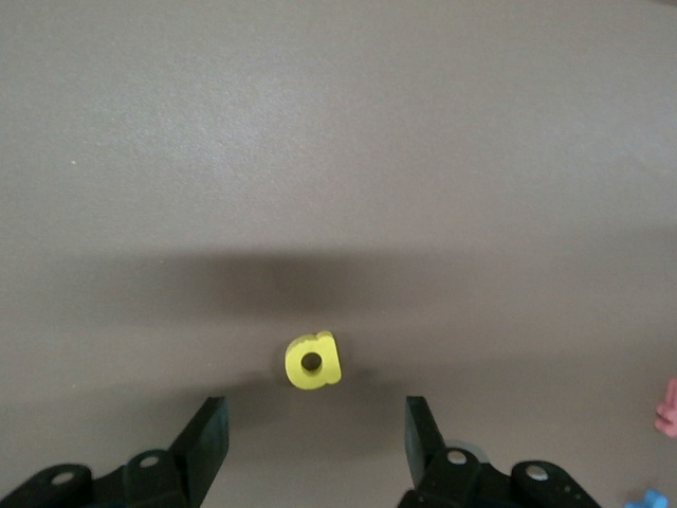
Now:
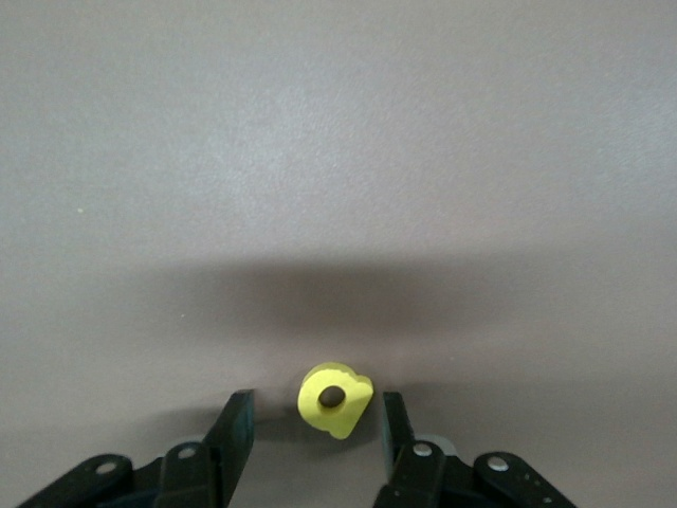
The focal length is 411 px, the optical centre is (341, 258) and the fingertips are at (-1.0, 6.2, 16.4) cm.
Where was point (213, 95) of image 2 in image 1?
[201, 77]
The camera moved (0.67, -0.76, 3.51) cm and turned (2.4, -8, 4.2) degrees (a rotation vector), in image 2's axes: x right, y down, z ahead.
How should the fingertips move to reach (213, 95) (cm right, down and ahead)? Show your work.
Match in image 1: (201, 77)
Lens distortion: small
Corrected for the turn = (201, 77) rotated by (-2.4, 8, -4.2) degrees = (253, 112)
Disparity in x = 253 − 213 = 40 px
Pixels from centre = 253 − 341 = -88 px
Depth = (focal length × move right − pixels from centre × move ahead) ÷ disparity = (411 × 0.67 − (-88) × 3.51) ÷ 40 = (275.37 − (-308.88)) ÷ 40 = 584.25 ÷ 40 = 14.6 cm
Right of the camera = (x − centre x) × depth ÷ focal length = (213 − 341) × 14.6 ÷ 411 = -4.5 cm
Down from the camera = (y − centre y) × depth ÷ focal length = (95 − 258) × 14.6 ÷ 411 = -5.8 cm
Offset = (right, down, depth) − fingertips = (-4.5, -5.8, 14.6) − (-1.0, 6.2, 16.4) = (-3.5, -12.0, -1.8) cm
Is that point where the fingertips would close? no
